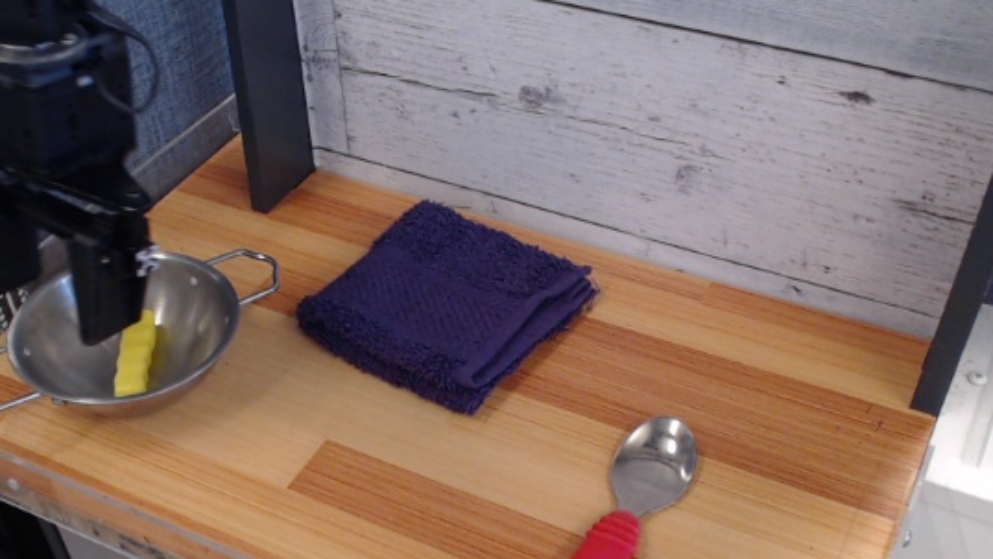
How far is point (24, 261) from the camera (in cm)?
46.1
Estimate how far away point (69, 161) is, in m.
0.406
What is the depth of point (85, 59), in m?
0.393
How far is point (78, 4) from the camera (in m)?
0.377
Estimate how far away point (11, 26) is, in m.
0.372
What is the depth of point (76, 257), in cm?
40.5
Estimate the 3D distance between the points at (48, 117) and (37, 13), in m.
0.036
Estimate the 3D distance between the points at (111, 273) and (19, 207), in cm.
5.1
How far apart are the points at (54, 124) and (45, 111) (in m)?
0.007
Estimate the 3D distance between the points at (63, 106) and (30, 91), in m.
0.015
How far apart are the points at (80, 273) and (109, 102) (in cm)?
6.4
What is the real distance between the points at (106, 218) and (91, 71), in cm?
5.2
